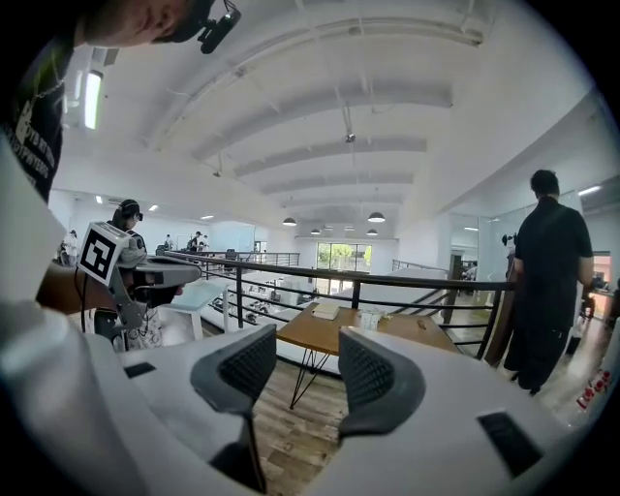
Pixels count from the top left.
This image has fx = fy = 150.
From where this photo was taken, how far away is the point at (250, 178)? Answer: 15.3 feet
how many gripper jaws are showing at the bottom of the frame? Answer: There are two dark textured jaws.
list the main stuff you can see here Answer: Gripper jaws, a wooden-top table with a few small items on it, a dark railing, people, hanging lamps and a black and white marker cube.
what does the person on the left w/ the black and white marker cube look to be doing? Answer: probably operating a handheld gripper
